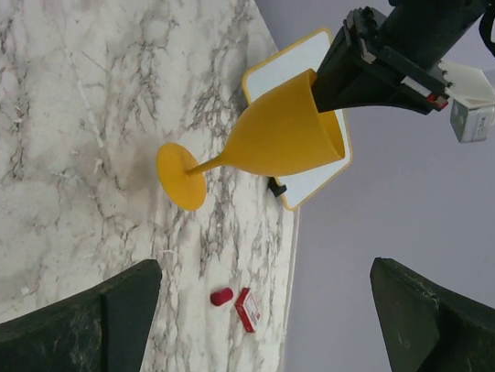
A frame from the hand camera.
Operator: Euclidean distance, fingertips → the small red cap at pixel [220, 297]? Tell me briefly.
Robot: The distance from the fingertips to the small red cap at pixel [220, 297] is 38.5 centimetres.
